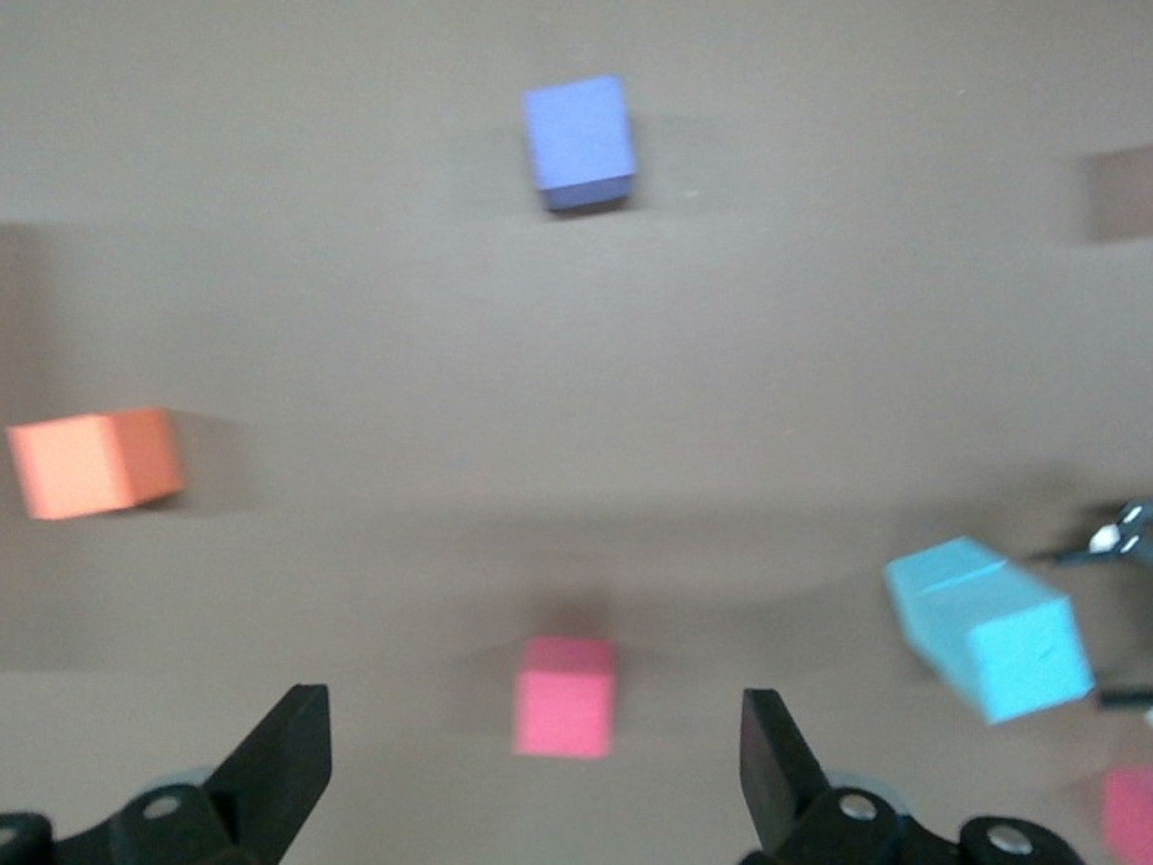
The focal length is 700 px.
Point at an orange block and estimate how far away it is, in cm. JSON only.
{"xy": [90, 464], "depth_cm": 45.1}
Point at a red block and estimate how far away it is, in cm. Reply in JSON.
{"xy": [566, 676], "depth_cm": 46.5}
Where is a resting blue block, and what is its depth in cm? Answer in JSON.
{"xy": [995, 631], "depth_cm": 39.7}
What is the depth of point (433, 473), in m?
0.508
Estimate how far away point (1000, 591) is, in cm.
42.4
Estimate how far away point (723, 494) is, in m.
0.505
